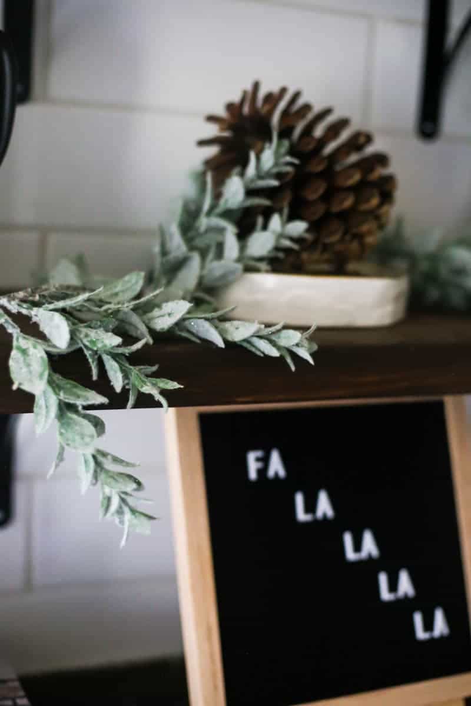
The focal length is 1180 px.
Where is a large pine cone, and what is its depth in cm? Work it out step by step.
Location: (316, 176)
Opposite edges: (232, 102), (375, 236)
Span in pixels = sqrt((375 - 232)^2 + (236 - 102)^2) = 196 px
Actual span ≈ 12.1 cm
Distance from the camera = focal length * actual span / span in pixels = 1180 * 12.1 / 196 = 72.8 cm
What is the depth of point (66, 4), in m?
0.788
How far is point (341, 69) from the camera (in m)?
0.852
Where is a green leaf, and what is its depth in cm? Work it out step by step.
Location: (28, 365)
Opposite edges: (21, 335), (35, 394)
Span in pixels = sqrt((35 - 21)^2 + (394 - 335)^2) = 61 px
Actual span ≈ 2.9 cm
Distance from the camera = focal length * actual span / span in pixels = 1180 * 2.9 / 61 = 56.1 cm
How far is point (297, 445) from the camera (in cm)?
73.7
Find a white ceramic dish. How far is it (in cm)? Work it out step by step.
Location: (319, 297)
Opposite edges: (218, 299), (406, 296)
Span in pixels = sqrt((406 - 218)^2 + (299 - 296)^2) = 188 px
Actual span ≈ 11.3 cm
Distance from the camera = focal length * actual span / span in pixels = 1180 * 11.3 / 188 = 70.9 cm
